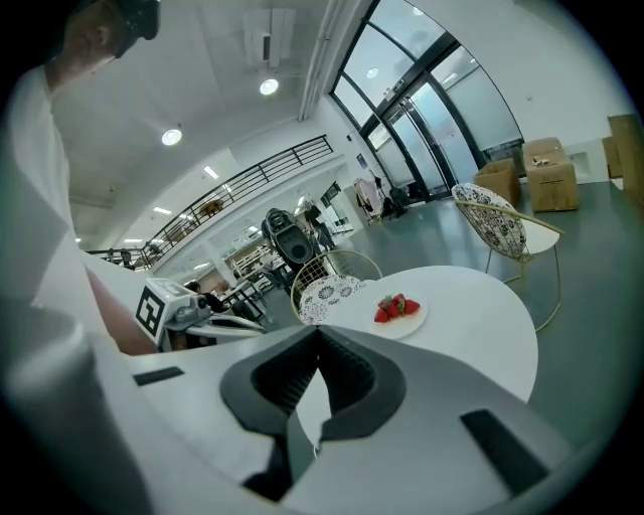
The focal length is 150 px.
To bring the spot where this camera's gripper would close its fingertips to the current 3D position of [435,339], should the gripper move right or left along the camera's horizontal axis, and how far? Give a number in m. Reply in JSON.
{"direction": "right", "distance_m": 0.210}

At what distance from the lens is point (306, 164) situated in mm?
4436

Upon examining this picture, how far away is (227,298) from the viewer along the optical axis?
2.133 m

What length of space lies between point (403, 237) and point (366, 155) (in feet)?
9.376

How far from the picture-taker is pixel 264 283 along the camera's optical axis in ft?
13.691

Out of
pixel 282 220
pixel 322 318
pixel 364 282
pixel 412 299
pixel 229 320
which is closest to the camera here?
pixel 229 320

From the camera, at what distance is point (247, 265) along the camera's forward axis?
4391 mm

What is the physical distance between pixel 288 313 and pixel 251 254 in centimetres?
280.7

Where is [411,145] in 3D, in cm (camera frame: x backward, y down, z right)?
(-283.1, -254.4, 211.4)

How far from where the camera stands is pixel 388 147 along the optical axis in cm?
339.3

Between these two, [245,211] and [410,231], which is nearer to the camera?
[410,231]

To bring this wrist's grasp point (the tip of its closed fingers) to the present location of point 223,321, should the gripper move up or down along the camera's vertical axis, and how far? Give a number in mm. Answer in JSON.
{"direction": "down", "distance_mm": 54}

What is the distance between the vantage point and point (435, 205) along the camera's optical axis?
2952mm

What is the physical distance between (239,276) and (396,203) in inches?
194.89

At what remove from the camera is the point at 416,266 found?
5.780 feet

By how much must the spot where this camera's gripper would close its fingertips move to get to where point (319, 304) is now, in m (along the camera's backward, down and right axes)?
(-0.754, 0.243, -0.002)

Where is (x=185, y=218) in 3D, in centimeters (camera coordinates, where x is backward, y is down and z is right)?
(-390.5, -112.0, -437.4)

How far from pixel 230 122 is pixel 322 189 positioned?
3744 millimetres

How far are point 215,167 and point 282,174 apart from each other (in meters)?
2.240

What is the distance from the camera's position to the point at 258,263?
4474mm

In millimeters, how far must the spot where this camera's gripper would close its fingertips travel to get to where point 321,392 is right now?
250

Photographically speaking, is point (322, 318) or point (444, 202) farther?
point (444, 202)

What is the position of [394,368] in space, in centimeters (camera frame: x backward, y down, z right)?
(-5.0, 4.7, 3.0)

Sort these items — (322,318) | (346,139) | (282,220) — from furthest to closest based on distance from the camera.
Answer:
(346,139), (282,220), (322,318)

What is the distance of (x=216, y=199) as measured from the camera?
4105 millimetres

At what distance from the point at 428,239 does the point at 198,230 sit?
5.650 meters

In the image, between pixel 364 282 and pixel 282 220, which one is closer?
pixel 364 282
